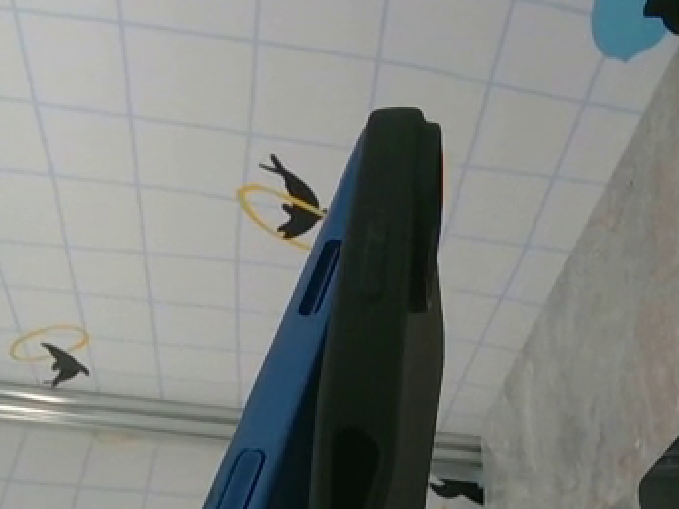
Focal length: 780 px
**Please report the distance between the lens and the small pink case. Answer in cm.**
This image doesn't seem to have a small pink case in it.

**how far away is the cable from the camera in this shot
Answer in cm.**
I don't see any cable in this image.

